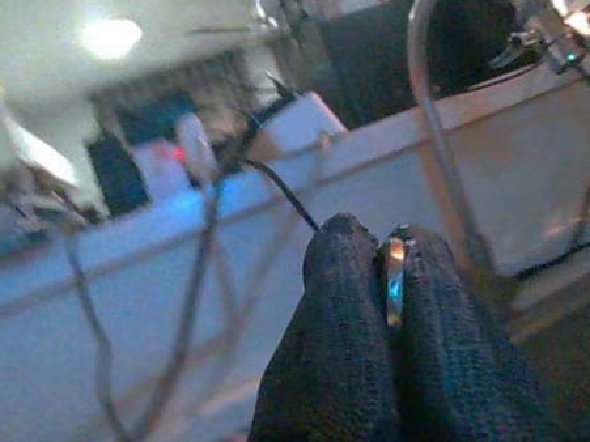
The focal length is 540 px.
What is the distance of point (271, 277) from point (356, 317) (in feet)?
1.520

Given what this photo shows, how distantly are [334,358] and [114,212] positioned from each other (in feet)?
1.621

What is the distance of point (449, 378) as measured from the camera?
60 millimetres

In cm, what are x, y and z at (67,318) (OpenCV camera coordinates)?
(-20.2, 8.8, 48.6)

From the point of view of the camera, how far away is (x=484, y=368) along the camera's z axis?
6.0 centimetres

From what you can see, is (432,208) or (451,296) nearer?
(451,296)

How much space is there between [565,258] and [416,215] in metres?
0.181

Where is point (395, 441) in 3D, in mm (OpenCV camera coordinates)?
(11, 25, 58)

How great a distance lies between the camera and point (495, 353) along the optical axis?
0.063 metres

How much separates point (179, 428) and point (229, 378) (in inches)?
2.45

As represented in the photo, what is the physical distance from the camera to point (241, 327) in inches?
20.49

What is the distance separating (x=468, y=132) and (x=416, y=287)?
1.769 feet

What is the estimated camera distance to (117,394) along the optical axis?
19.49 inches

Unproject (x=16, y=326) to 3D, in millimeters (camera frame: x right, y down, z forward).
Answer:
(-243, 92, 479)

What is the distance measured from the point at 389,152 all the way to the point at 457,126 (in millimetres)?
91

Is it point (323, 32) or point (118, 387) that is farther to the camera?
point (323, 32)

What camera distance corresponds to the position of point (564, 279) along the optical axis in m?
0.542

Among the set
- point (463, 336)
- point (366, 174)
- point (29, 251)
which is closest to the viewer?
point (463, 336)

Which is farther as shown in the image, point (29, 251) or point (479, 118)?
point (479, 118)

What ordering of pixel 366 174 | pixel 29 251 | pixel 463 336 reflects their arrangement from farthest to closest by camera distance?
pixel 366 174 → pixel 29 251 → pixel 463 336

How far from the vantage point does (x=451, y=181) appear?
513 mm

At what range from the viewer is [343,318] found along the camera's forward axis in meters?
0.067

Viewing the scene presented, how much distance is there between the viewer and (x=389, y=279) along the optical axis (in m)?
0.076
